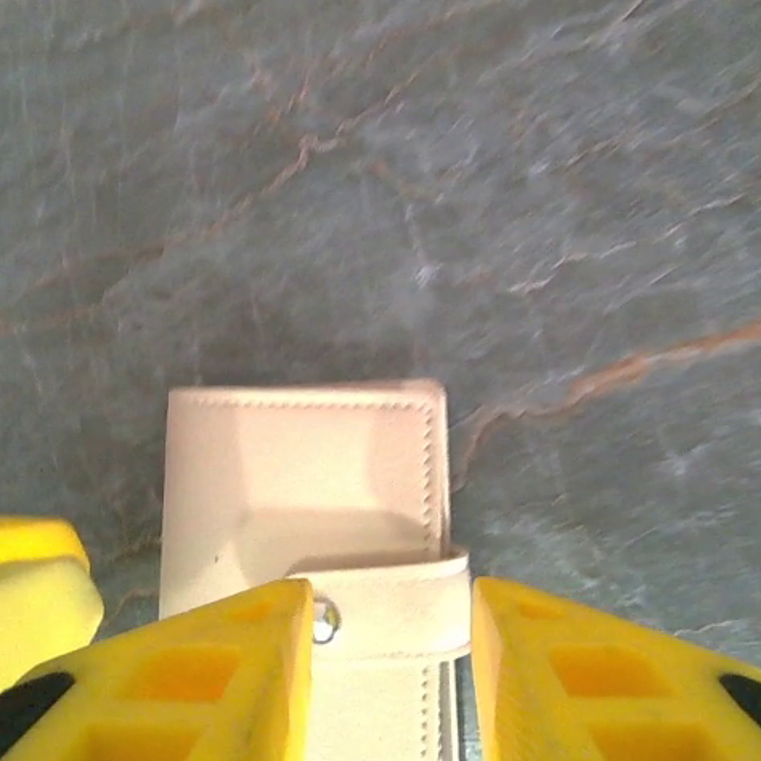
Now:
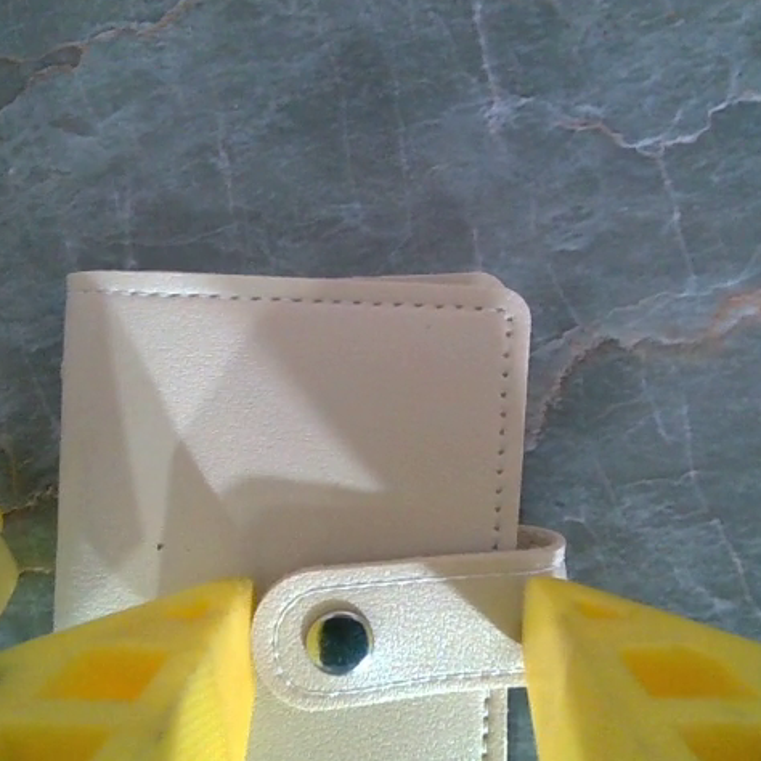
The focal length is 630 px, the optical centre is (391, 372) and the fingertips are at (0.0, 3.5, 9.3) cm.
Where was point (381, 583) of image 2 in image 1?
[351, 584]
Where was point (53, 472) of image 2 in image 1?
[153, 524]
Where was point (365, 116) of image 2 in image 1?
[344, 280]
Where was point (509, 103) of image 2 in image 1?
[431, 268]
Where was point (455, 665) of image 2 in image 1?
[399, 643]
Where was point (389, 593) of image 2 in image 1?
[356, 590]
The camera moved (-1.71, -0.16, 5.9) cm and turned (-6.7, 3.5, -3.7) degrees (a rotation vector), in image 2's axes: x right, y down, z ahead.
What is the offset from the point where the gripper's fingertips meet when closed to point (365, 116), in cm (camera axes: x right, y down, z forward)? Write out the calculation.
In image 1: (344, 280)
Lens distortion: small
Corrected for the turn = (344, 280) rotated by (6.7, -3.5, 3.7) degrees = (312, 198)
Parallax in y = 198 - 116 = 82 px
Pixels from centre = 198 - 372 = -174 px
Depth = (focal length * move down - pixels from centre * move ahead) / parallax = (630 * (-0.16) - (-174) * 5.9) / 82 = (-100.8 - (-1026.6)) / 82 = 925.8 / 82 = 11.3 cm
Right of the camera = (x - centre x) * depth / focal length = (365 - 391) * 11.3 / 630 = -0.5 cm
Down from the camera = (y - centre y) * depth / focal length = (116 - 372) * 11.3 / 630 = -4.6 cm
From the fingertips = (right, down, depth) - fingertips = (-0.5, -4.6, 11.3) - (0.0, 3.5, 9.3) = (-0.5, -8.1, 2.0) cm
If I closed now, would that point be between the fingertips? no
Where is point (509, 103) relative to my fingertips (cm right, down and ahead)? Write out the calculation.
In image 1: (431, 268)
Lens distortion: small
Corrected for the turn = (431, 268) rotated by (6.7, -3.5, 3.7) degrees = (402, 192)
Parallax in x = 402 - 509 = -107 px
Pixels from centre = 402 - 391 = 11 px
Depth = (focal length * move right - pixels from centre * move ahead) / parallax = (630 * (-1.71) - 11 * 5.9) / (-107) = (-1077.3 - 64.9) / (-107) = -1142.2 / (-107) = 10.7 cm
Right of the camera = (x - centre x) * depth / focal length = (509 - 391) * 10.7 / 630 = 2.0 cm
Down from the camera = (y - centre y) * depth / focal length = (103 - 372) * 10.7 / 630 = -4.6 cm
From the fingertips = (right, down, depth) - fingertips = (2.0, -4.6, 10.7) - (0.0, 3.5, 9.3) = (2.0, -8.1, 1.4) cm
If I closed now, would that point be between the fingertips? no
